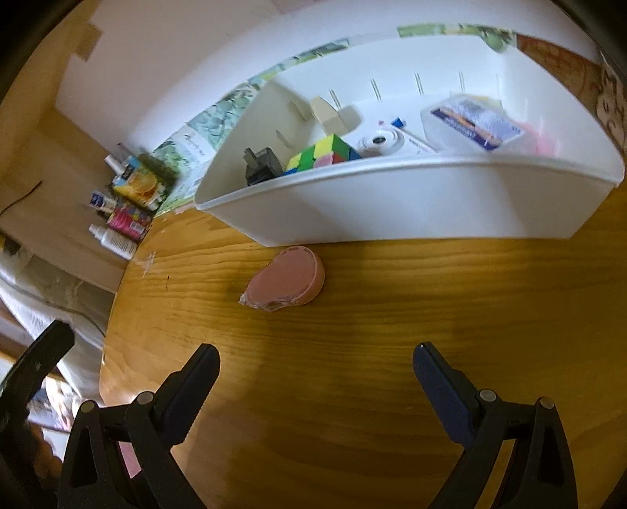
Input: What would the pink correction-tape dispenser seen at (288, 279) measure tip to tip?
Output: 6.6 cm
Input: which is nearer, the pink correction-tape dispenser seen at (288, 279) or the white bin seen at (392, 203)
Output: The white bin
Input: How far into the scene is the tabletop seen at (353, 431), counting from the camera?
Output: 13.8 cm
